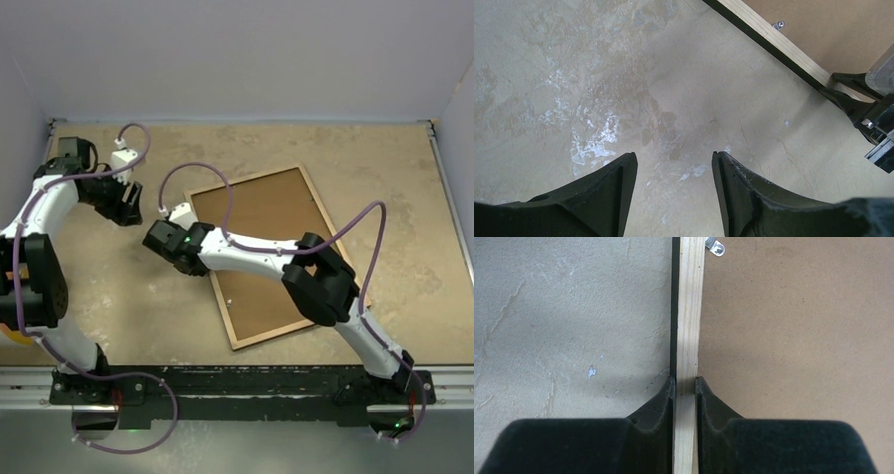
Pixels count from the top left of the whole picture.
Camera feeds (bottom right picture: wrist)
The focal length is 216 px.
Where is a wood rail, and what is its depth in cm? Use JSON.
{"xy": [689, 310], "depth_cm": 13.7}
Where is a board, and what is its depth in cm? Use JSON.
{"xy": [796, 335], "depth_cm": 17.7}
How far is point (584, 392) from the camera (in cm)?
14.9
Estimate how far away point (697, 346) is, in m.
0.144
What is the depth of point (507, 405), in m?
0.138
